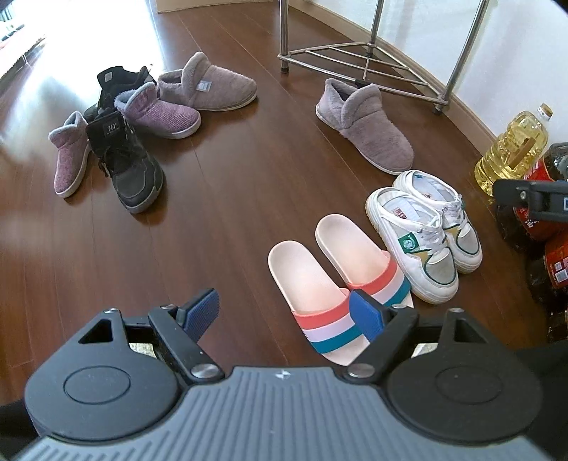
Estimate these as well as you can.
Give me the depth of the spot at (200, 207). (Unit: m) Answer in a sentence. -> The spot at (200, 207) has a depth from the camera of 0.500 meters.
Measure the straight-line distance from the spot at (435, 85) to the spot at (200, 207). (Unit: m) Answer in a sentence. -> The direct distance between the spot at (435, 85) and the spot at (200, 207) works out to 0.732 meters.
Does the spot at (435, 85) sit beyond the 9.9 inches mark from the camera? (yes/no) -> yes
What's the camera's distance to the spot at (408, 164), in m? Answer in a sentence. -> Measured from the camera, the spot at (408, 164) is 0.507 meters away.
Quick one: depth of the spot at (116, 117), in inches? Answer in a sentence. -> Along the camera's viewing axis, the spot at (116, 117) is 16.4 inches out.
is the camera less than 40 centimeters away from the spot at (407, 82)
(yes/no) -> no
